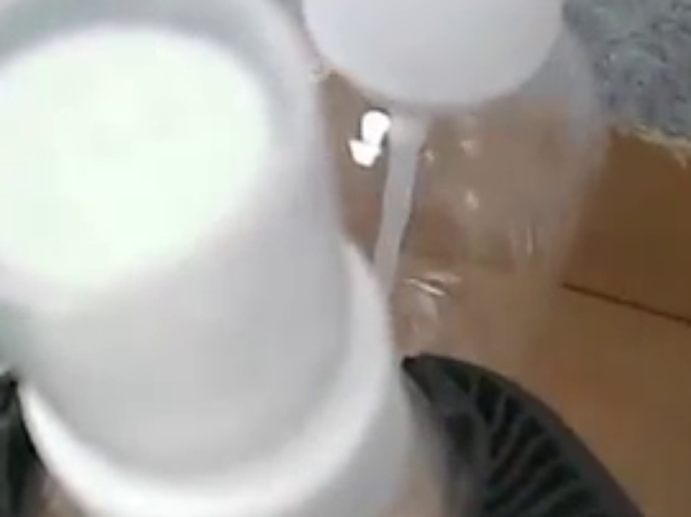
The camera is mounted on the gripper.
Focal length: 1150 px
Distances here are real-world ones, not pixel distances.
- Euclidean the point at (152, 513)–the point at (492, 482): 33 millimetres
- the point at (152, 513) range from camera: 101 millimetres
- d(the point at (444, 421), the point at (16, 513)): 45 millimetres
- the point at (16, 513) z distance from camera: 108 millimetres
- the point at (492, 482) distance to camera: 114 millimetres
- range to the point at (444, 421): 125 millimetres
